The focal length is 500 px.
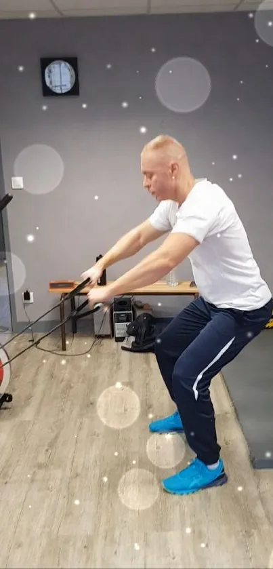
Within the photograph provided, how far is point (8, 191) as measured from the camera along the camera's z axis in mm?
3855

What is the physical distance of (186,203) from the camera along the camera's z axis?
1823 mm

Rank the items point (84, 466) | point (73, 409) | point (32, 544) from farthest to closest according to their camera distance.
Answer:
point (73, 409), point (84, 466), point (32, 544)

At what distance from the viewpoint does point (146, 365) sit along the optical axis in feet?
10.9

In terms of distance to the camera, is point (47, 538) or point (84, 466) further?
point (84, 466)

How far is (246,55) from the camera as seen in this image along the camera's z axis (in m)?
3.63

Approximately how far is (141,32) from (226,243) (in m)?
2.38

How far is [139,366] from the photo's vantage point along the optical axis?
3.32m

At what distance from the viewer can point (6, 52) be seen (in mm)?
3617

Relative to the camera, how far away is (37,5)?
129 inches

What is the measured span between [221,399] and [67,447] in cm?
94

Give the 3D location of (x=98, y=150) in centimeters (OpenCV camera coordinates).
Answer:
(-29, -101, 380)

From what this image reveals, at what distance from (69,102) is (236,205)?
147 cm

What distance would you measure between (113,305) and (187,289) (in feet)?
1.88

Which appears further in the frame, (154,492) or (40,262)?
(40,262)

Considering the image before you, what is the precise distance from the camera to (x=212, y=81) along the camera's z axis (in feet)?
12.1

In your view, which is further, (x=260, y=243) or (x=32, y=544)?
(x=260, y=243)

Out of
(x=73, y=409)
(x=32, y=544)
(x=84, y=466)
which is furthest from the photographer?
(x=73, y=409)

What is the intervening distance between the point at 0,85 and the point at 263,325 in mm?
2764

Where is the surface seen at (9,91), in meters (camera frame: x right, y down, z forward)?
(-0.93, -1.41, 3.68)

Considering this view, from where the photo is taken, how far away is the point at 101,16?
140 inches

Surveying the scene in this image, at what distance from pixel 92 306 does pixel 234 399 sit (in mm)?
1294

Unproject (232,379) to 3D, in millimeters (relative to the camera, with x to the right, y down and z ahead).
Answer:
(573, 565, 2994)
